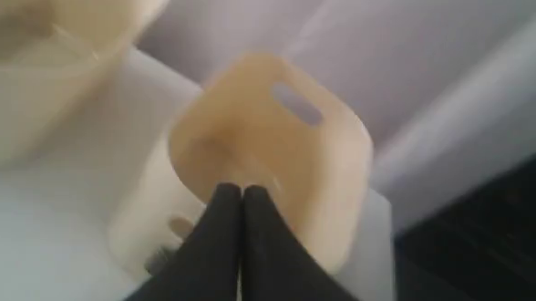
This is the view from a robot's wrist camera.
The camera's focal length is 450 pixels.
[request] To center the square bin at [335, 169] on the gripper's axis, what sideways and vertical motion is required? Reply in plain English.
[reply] To center the square bin at [335, 169] on the tool axis, the gripper moves 4.1 inches right and 6.8 inches down.
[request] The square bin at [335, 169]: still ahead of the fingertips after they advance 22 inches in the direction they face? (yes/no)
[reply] no
